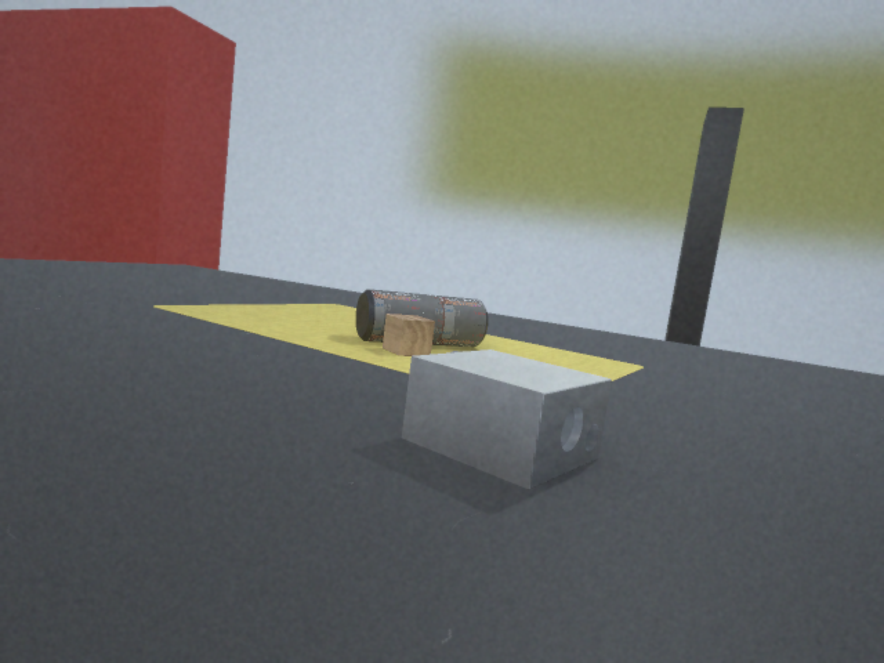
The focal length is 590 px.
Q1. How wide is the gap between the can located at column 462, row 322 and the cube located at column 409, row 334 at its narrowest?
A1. 6 mm.

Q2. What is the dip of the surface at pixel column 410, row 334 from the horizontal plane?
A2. 90°.

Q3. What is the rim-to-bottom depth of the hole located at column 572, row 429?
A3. 5 mm.

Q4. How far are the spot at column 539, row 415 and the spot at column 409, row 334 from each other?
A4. 297 mm.

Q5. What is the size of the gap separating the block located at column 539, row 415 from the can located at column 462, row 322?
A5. 234 mm.

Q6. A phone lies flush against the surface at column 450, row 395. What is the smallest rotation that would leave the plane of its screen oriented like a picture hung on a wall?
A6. 0°.

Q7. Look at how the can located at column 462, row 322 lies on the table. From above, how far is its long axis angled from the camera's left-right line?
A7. 24°.

